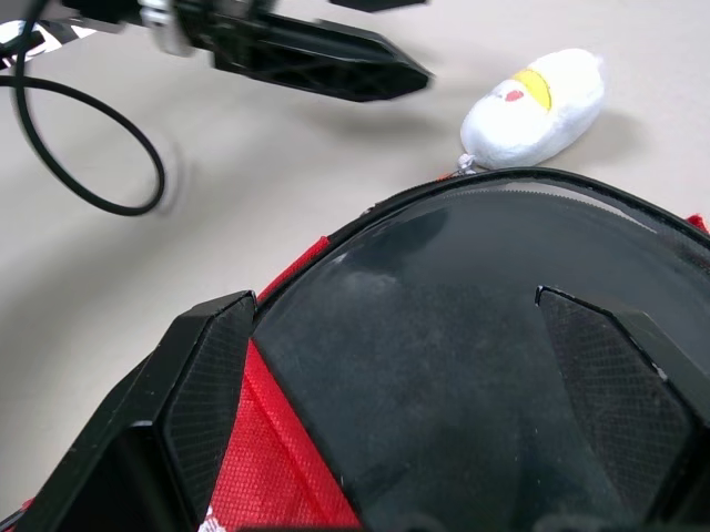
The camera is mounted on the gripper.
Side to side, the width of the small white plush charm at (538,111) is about 0.045 m.
